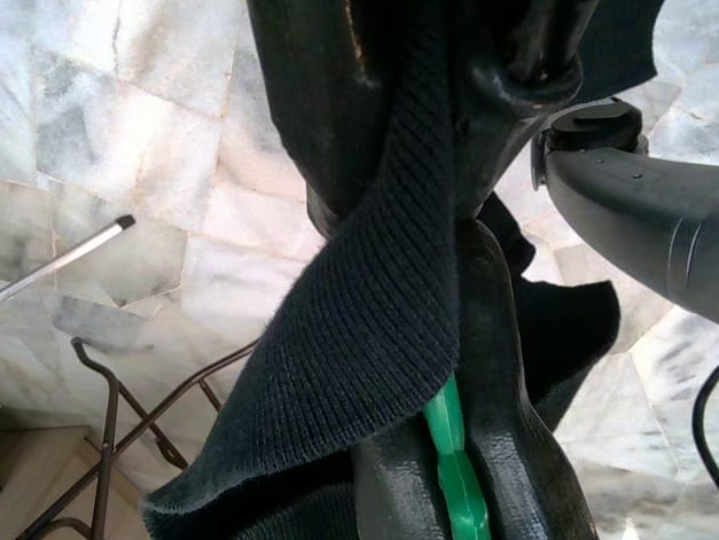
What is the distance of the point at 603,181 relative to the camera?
0.306 meters

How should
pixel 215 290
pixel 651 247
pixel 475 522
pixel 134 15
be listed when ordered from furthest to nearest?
pixel 215 290 > pixel 134 15 > pixel 651 247 > pixel 475 522

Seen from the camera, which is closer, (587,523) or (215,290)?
(587,523)

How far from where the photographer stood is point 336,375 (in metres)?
0.057

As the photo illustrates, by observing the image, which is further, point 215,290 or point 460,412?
point 215,290

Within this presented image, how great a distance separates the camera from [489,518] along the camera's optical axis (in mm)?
61

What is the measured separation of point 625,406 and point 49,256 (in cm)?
139.2

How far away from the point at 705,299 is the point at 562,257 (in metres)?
0.681

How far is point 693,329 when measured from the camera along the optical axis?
3.033 feet

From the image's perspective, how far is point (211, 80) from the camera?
780mm

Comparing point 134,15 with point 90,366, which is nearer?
point 134,15

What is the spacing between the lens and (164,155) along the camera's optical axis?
869 millimetres

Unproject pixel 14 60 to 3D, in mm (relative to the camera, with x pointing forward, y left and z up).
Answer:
(803, 606, 369)

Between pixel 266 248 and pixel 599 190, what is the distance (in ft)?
2.449

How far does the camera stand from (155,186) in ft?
2.981

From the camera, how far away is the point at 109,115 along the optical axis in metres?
0.837

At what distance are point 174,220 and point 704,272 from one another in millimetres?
916

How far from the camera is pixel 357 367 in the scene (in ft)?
0.185

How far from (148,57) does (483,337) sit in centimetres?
88.1

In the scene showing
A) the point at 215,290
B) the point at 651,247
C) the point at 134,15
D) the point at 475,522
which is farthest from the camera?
the point at 215,290

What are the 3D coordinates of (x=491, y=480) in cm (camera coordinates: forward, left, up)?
(6.1, -1.8, -2.9)

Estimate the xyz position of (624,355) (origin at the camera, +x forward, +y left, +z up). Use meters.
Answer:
(0.974, -0.569, -0.185)

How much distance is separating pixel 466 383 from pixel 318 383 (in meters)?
0.020
